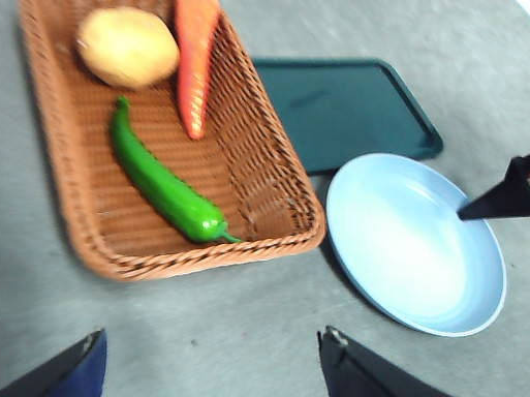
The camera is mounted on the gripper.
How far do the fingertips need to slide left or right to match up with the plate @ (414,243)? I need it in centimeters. 20.3 right
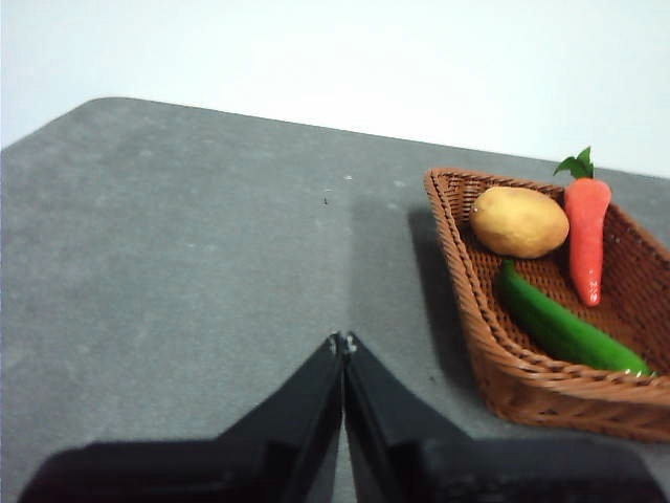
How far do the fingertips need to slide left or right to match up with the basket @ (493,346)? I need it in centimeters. 7.9 right
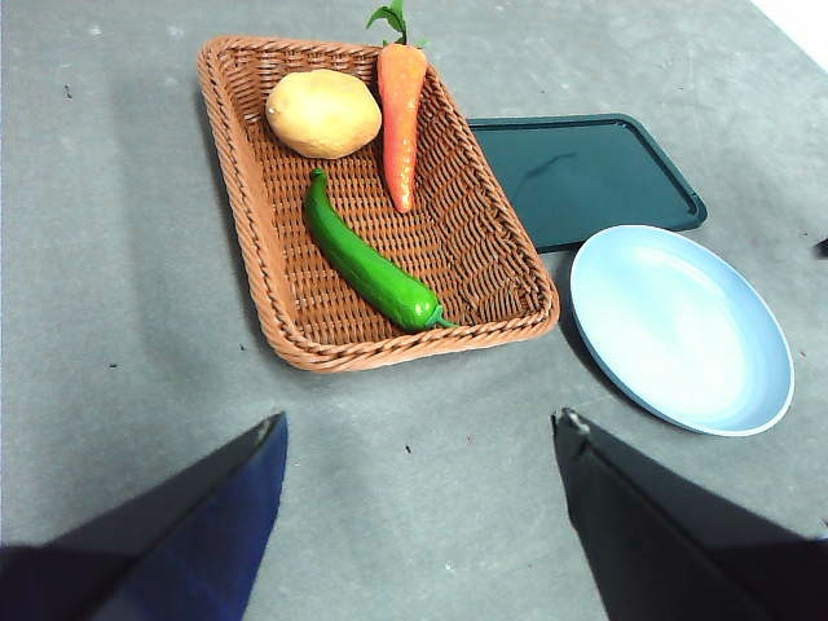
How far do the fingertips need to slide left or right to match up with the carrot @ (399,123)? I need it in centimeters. 1.9 left
